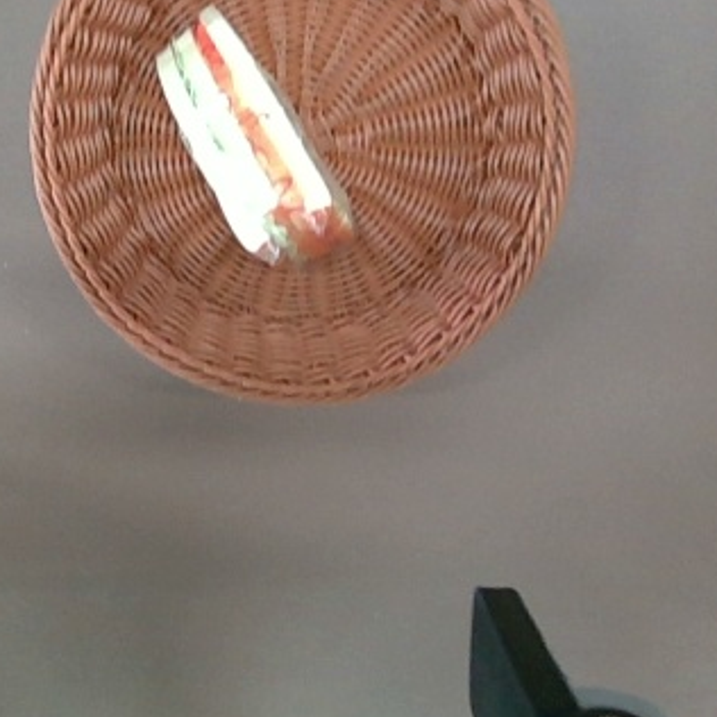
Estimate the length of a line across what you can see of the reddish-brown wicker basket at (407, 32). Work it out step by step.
Physical span ≈ 28.8 cm
Edge pixels: (32, 127), (570, 127)
Span in pixels = 570 - 32 = 538 px
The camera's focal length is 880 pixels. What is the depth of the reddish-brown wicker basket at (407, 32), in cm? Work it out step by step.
Distance from the camera = focal length × physical span / span in pixels = 880 × 28.8 / 538 = 47.1 cm
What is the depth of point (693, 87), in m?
0.51
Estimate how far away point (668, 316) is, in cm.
55.0
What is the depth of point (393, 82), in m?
0.50
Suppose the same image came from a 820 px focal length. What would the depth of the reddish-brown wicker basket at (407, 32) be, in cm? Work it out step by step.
Distance from the camera = focal length × physical span / span in pixels = 820 × 28.8 / 538 = 43.9 cm
